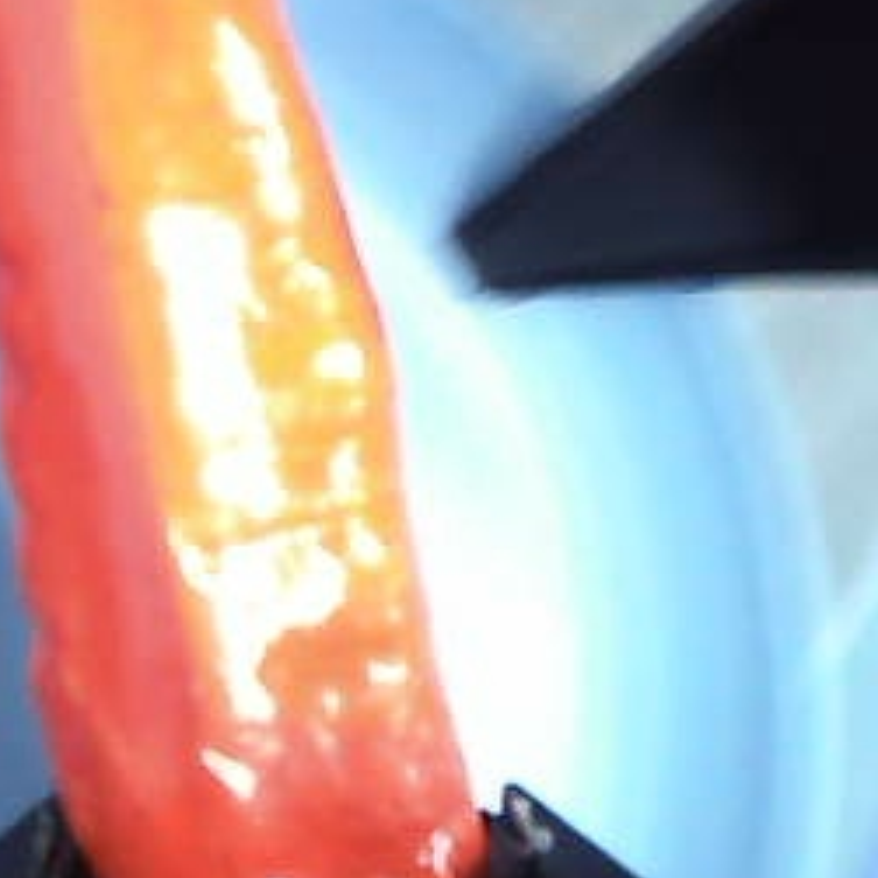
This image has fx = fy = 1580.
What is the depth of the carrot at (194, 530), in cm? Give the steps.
Physical size ≈ 3.3 cm
Opposite edges: (22, 561), (404, 493)
Size in pixels = √((404 - 22)² + (561 - 493)²) = 388 px
Distance from the camera = focal length × physical size / size in pixels = 1580 × 3.3 / 388 = 13.4 cm
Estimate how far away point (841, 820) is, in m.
0.345
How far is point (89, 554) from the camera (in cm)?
13.0
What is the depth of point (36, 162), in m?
0.128
